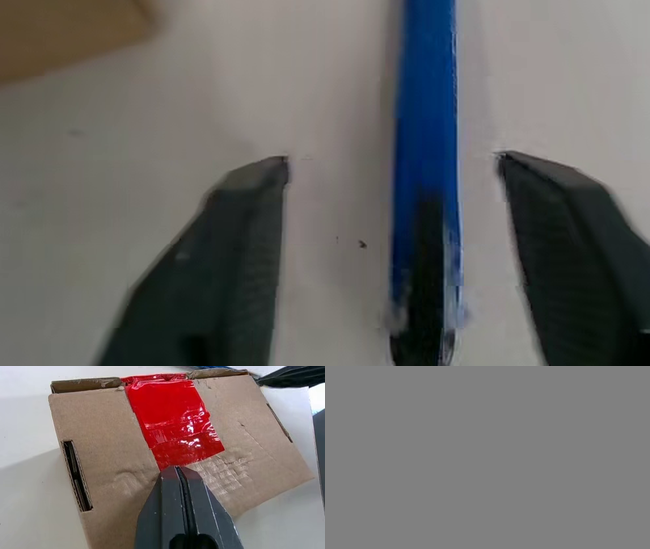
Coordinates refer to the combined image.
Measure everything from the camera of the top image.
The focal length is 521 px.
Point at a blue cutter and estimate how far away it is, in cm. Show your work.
Location: (429, 113)
Edge pixels: (395, 125), (456, 125)
Size in the image = 456 − 395 = 61 px
Physical size ≈ 1.5 cm
Depth = focal length × physical size ÷ size in the image = 521 × 1.5 ÷ 61 = 12.8 cm
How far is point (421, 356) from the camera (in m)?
0.10
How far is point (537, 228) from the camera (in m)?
0.09
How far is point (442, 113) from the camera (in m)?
0.13
